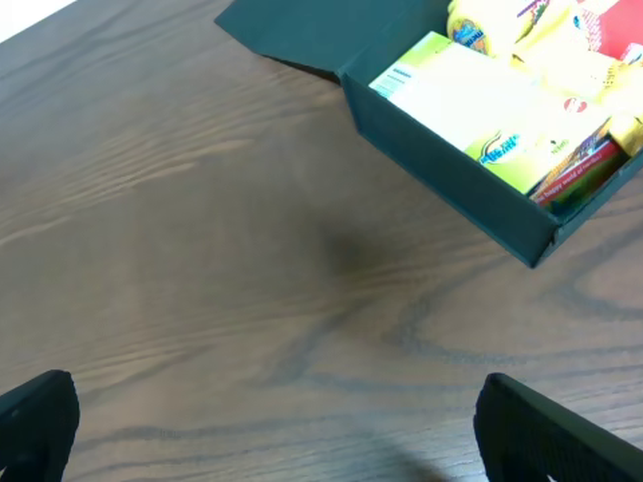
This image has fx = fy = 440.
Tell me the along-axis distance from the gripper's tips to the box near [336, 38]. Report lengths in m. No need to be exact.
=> 0.40
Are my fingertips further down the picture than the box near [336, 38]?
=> yes
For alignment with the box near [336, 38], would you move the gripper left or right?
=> right
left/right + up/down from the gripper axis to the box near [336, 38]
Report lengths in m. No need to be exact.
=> right 0.06, then up 0.06
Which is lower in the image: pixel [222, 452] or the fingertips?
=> pixel [222, 452]
